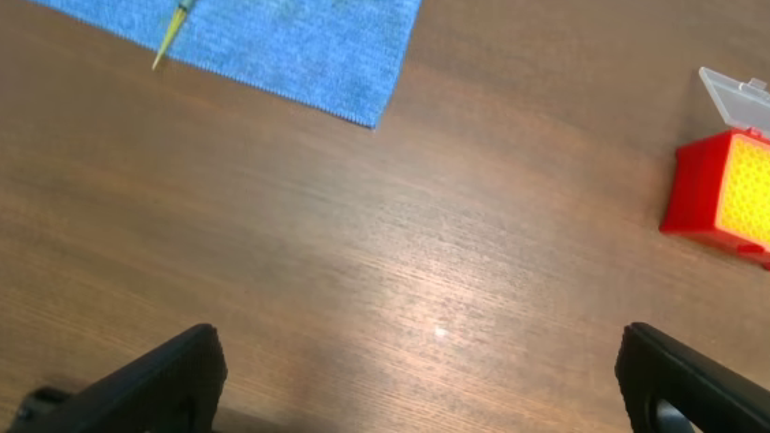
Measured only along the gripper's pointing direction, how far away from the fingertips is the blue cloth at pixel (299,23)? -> 299 mm
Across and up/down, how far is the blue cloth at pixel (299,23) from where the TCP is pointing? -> 108 mm left, 34 mm up
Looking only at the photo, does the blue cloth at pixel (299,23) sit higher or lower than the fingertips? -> higher
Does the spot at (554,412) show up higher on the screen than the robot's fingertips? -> no
